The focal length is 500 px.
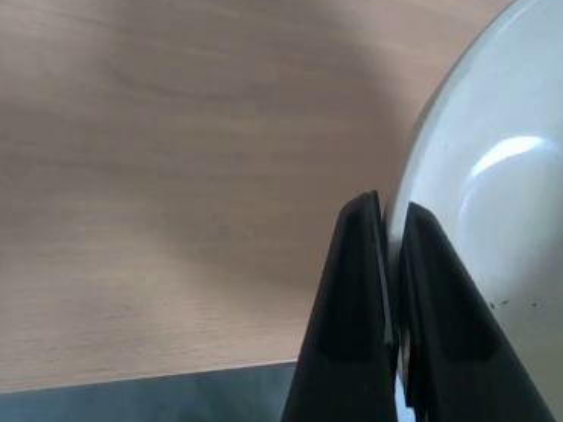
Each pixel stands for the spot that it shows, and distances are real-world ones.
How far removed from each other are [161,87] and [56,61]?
0.035 metres

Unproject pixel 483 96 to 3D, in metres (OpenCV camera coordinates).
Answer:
(0.063, -0.036, 0.151)

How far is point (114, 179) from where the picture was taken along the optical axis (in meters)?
0.182

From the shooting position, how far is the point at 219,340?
0.177 meters

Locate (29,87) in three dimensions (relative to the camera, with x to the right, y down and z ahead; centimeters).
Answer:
(-8.3, -4.1, 18.2)

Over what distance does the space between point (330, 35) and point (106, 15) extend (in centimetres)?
9.7

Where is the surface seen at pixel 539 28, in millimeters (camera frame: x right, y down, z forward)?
(76, -54, 140)

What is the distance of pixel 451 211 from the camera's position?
0.546ft

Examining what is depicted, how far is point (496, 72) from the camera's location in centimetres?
14.6

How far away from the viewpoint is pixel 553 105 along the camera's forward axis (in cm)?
16.3

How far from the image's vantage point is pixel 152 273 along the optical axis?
6.93 inches

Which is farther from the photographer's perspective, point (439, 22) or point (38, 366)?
point (439, 22)

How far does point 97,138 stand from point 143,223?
34 millimetres

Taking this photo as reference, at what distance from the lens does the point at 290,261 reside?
19.6 centimetres

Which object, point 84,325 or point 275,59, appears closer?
point 84,325

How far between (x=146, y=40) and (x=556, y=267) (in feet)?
0.587

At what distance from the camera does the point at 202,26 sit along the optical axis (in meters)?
0.214

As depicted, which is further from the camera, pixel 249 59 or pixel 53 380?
pixel 249 59

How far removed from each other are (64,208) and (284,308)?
0.082m

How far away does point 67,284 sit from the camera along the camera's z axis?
16.6 centimetres

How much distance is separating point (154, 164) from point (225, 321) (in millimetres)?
62
